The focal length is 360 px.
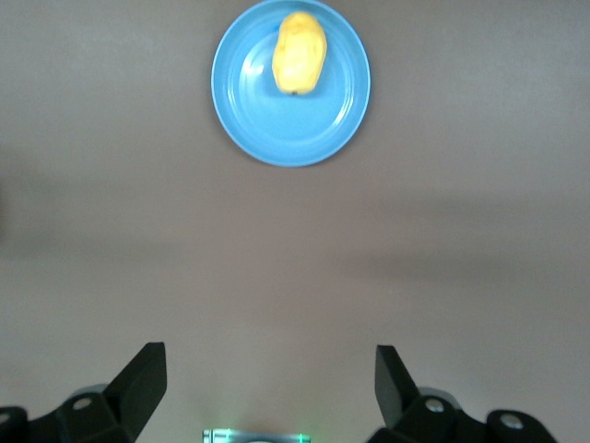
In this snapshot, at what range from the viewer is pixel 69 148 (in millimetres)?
496

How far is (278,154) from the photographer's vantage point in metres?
0.480

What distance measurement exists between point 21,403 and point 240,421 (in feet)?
1.265

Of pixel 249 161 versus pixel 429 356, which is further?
pixel 429 356

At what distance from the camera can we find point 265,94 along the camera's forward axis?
46.5 centimetres

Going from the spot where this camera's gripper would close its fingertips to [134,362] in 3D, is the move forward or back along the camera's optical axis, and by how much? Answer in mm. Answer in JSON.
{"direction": "back", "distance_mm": 34}

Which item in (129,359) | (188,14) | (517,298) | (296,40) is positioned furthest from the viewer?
(129,359)

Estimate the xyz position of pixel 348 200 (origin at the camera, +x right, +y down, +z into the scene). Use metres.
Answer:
(0.073, -0.032, 0.509)

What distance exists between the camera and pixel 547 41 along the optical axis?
0.445 m

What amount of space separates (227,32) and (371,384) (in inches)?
22.46

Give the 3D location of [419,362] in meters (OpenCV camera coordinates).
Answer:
(0.202, 0.229, 0.584)

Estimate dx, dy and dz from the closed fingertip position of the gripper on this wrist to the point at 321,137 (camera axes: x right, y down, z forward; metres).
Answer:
(0.043, -0.173, 0.312)

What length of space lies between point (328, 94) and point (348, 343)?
1.253 ft

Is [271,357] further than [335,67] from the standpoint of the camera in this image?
Yes

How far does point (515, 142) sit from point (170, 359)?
622 millimetres

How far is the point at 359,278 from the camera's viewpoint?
21.37 inches

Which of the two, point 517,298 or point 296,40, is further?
point 517,298

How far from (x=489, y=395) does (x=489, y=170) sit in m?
0.387

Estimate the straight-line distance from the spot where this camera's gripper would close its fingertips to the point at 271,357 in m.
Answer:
0.455

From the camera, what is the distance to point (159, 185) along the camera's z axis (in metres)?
0.508

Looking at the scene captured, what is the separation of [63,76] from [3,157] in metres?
0.151

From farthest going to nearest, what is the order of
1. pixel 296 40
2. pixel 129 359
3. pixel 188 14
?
1. pixel 129 359
2. pixel 188 14
3. pixel 296 40

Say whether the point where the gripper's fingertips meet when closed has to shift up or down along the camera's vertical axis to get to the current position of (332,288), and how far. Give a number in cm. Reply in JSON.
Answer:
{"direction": "down", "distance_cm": 4.1}

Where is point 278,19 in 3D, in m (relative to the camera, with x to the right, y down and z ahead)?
(-0.023, -0.250, 0.436)

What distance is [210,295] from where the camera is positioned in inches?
21.95

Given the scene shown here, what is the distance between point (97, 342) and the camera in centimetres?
58.6

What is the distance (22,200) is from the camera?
52.0 centimetres
